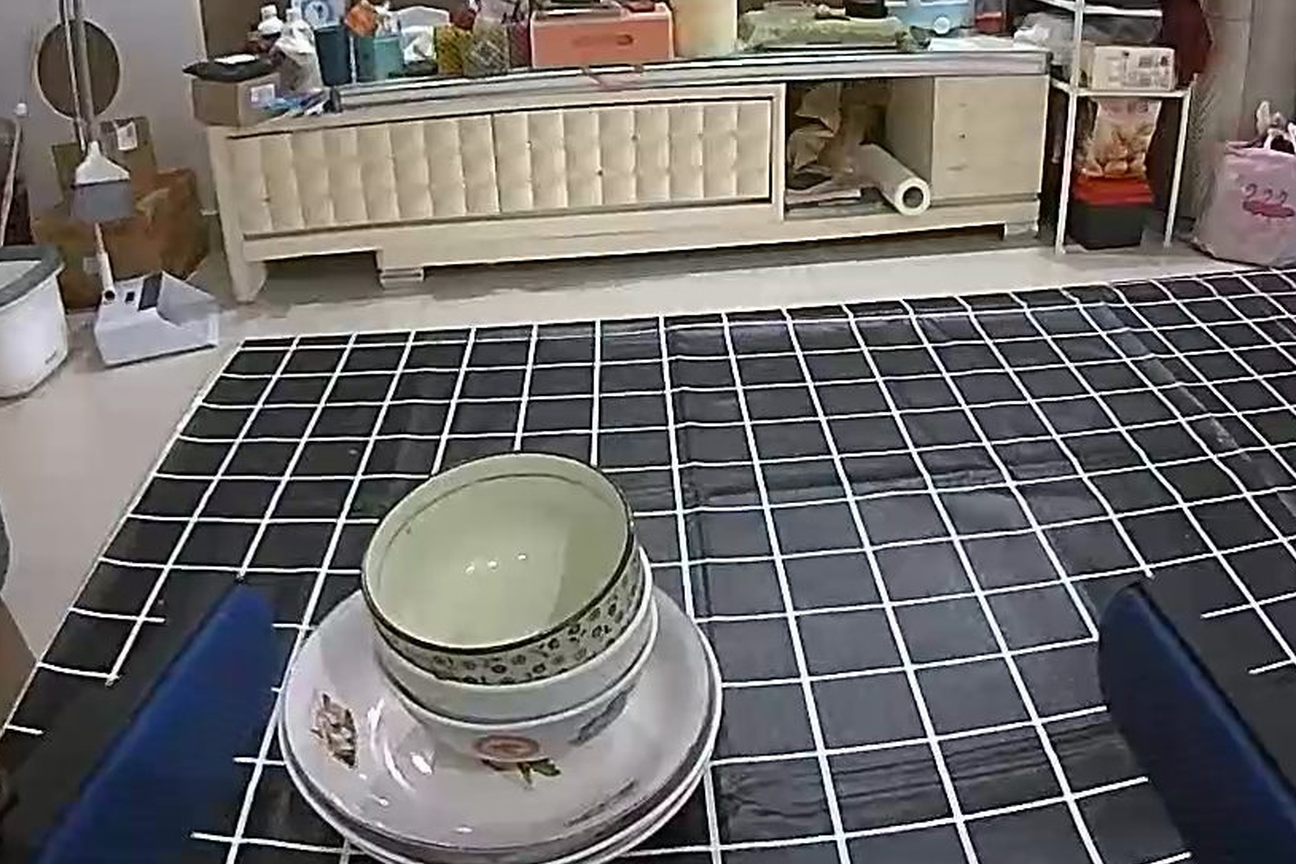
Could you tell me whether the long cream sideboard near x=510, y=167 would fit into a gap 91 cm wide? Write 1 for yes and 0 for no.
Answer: 1
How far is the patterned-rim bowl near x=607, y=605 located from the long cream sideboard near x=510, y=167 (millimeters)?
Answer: 1615 mm
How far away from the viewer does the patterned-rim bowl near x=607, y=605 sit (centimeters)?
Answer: 31.9 cm
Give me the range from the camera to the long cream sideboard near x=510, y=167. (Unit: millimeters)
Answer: 1865 mm
